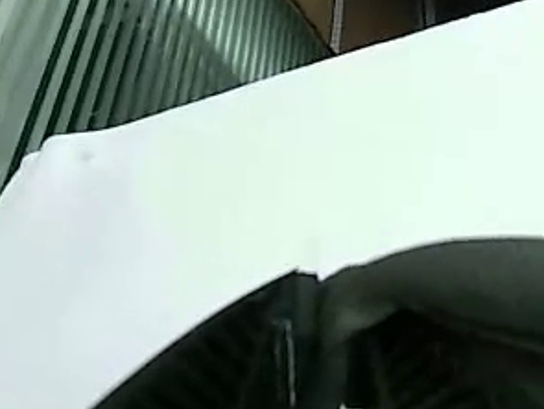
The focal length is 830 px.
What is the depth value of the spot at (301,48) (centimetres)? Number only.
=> 141.6
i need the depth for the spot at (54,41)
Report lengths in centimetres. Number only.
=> 91.3
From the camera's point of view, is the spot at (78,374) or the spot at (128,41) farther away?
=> spot at (128,41)
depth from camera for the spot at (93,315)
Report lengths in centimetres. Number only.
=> 61.2
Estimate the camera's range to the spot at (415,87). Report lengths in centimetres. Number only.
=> 58.3
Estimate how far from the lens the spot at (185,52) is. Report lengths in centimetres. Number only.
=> 111.6
